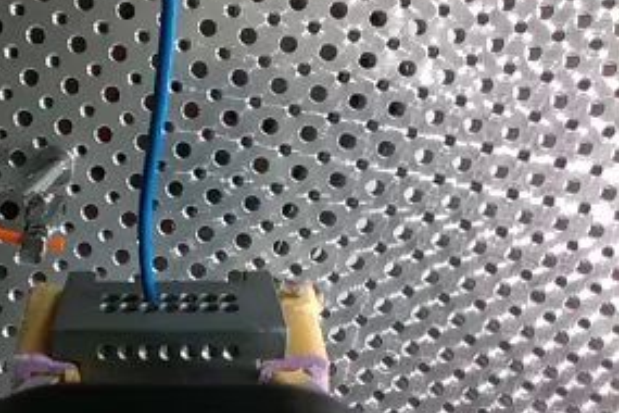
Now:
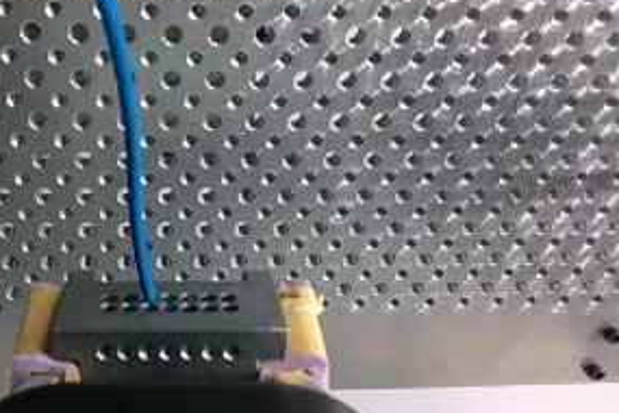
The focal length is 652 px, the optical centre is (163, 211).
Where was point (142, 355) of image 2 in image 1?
moved
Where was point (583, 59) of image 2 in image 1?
out of view
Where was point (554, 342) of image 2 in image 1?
out of view
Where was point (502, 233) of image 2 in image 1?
out of view
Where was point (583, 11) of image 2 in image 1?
out of view
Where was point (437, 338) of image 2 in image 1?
out of view
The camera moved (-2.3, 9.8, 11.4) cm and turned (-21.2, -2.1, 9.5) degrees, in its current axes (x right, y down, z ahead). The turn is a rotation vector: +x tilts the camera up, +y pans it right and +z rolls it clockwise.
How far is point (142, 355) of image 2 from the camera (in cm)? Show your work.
Same point in image 1: it moved, so can't triangulate
Estimated depth ~ 10.1 cm
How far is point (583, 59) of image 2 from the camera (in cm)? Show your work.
Same point in image 1: out of view, so can't triangulate
Estimated depth ~ 30.3 cm
